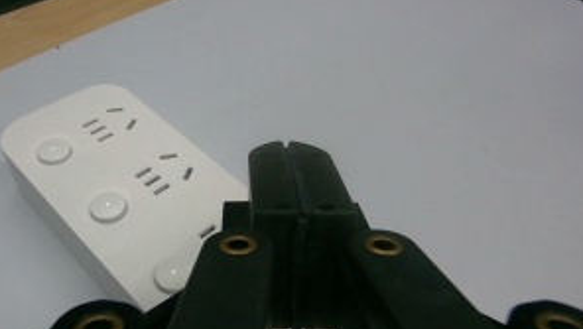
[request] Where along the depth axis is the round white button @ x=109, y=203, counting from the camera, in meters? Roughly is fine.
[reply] About 0.17 m
